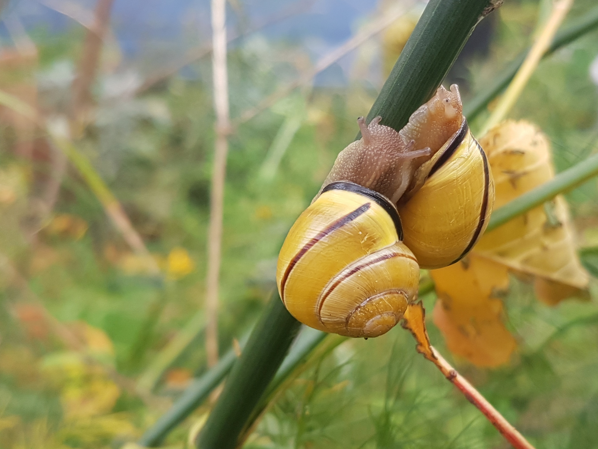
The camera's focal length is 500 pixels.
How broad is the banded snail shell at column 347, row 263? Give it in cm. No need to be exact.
2 cm
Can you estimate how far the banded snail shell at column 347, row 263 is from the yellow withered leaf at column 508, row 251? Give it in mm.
About 37 mm.
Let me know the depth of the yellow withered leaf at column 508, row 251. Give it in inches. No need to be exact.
Maybe 3 in.
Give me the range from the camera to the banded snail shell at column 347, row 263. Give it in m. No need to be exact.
Somewhere near 0.06 m.
